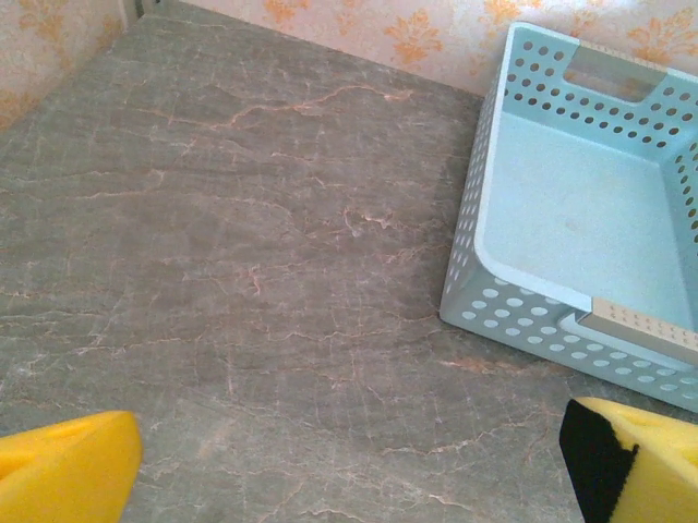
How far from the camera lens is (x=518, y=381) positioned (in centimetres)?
27.7

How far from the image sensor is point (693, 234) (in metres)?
0.356

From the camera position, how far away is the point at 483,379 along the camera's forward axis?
0.274m

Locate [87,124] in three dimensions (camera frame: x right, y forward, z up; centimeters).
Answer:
(-20.5, 34.1, 11.0)

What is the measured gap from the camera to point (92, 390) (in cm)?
23.3

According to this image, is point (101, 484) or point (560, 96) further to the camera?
point (560, 96)

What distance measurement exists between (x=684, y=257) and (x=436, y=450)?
27.9 centimetres

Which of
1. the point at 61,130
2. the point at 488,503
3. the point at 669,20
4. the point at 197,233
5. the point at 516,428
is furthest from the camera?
the point at 669,20

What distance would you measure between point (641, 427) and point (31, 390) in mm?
271

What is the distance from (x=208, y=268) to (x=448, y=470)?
193mm

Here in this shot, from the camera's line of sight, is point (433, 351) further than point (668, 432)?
Yes

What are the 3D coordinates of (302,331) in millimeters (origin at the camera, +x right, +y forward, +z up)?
(-26, 272, -44)

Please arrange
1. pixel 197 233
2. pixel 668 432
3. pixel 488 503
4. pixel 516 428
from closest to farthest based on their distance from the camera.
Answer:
pixel 668 432
pixel 488 503
pixel 516 428
pixel 197 233

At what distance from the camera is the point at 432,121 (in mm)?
416

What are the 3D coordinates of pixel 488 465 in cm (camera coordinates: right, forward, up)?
(8.3, 24.5, -11.7)

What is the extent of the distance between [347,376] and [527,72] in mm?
335

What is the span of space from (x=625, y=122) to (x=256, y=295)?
1.277 feet

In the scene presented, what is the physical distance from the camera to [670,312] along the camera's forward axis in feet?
1.071

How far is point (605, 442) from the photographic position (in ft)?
0.255

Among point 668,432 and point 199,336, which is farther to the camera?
point 199,336

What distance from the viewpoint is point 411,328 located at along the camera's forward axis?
0.287 metres

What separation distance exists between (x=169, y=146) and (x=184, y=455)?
0.770 feet

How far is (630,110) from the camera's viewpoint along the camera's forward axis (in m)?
0.403
